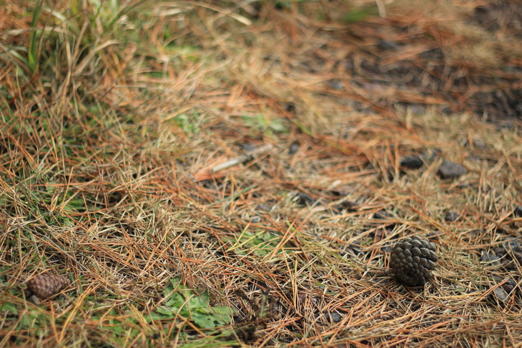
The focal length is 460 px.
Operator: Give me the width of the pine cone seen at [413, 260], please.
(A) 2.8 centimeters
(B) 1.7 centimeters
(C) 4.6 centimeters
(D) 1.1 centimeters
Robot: (C) 4.6 centimeters
